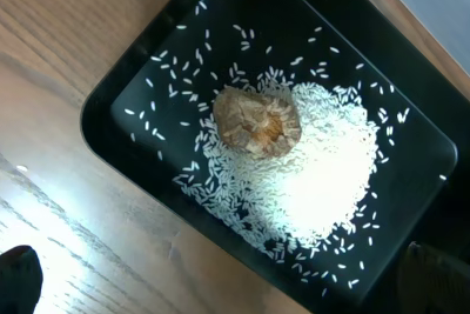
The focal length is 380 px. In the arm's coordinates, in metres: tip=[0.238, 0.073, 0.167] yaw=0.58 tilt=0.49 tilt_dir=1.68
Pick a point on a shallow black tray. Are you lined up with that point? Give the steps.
Shallow black tray: at (136, 93)
Where the gripper would land: (160, 171)
Offset right in the image: about -0.016 m
Offset up in the image: about 0.054 m
Image right, in the arm's axes = (cos(yaw), sin(yaw)) = (cos(0.58), sin(0.58)) = (0.836, 0.548)
Image up, in the arm's axes = (-sin(yaw), cos(yaw)) = (-0.548, 0.836)
Move = offset right * image right + offset up * image up = -0.016 * (0.836, 0.548) + 0.054 * (-0.548, 0.836) = (-0.043, 0.036) m
New position = tip + move = (0.238, 0.073) + (-0.043, 0.036) = (0.195, 0.109) m
Length of the move = sqrt((-0.043)^2 + 0.036^2) = 0.056 m
Lined up (within 0.02 m)? 0.056 >= 0.02, so no
